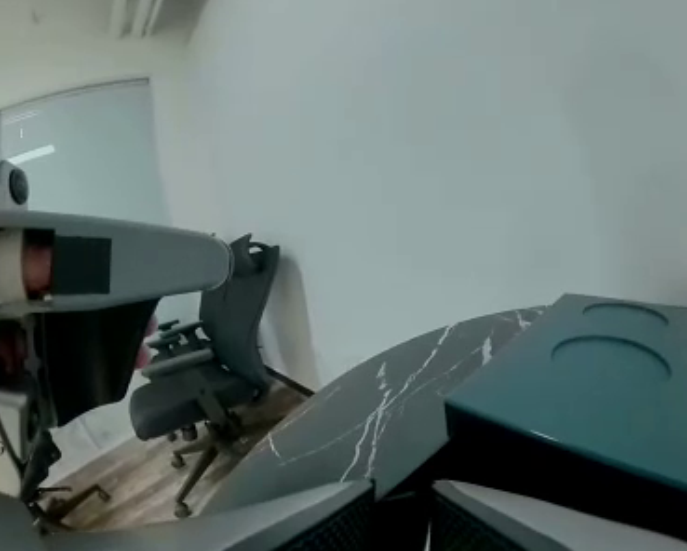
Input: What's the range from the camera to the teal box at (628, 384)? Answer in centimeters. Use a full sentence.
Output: The distance between the lens and the teal box at (628, 384) is 9.7cm.
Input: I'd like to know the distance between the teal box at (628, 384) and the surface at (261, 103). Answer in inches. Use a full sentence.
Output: A string stretched from the teal box at (628, 384) to the surface at (261, 103) would measure 52.3in.
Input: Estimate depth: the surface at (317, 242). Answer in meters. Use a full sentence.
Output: The surface at (317, 242) sits 1.006m from the camera.
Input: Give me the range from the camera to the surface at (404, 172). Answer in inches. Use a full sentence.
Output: From where the picture was taken, the surface at (404, 172) is about 26.1in away.
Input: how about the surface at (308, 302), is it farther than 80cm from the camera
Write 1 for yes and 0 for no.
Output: 1
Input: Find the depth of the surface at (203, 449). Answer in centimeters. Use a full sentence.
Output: The depth of the surface at (203, 449) is 104.1cm.
